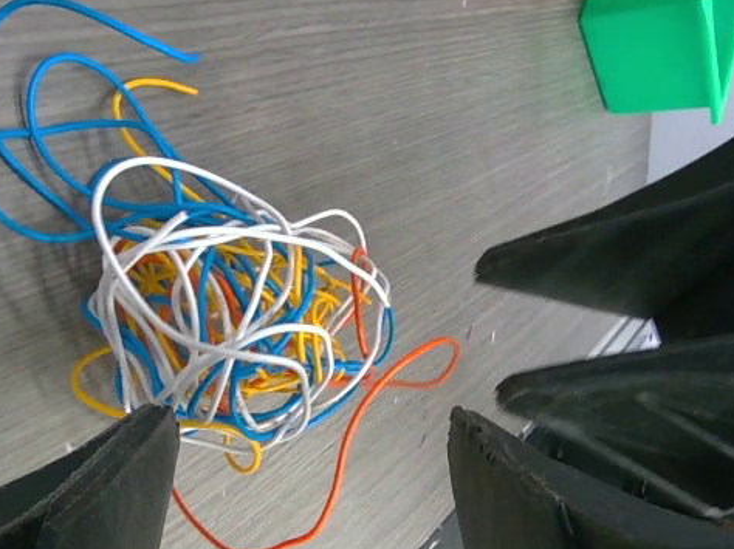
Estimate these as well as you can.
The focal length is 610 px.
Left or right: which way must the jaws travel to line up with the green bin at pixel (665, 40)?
right

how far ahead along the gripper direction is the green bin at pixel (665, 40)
approx. 32.8 cm

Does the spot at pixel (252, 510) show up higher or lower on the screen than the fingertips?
lower

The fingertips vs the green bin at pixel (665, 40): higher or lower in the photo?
lower

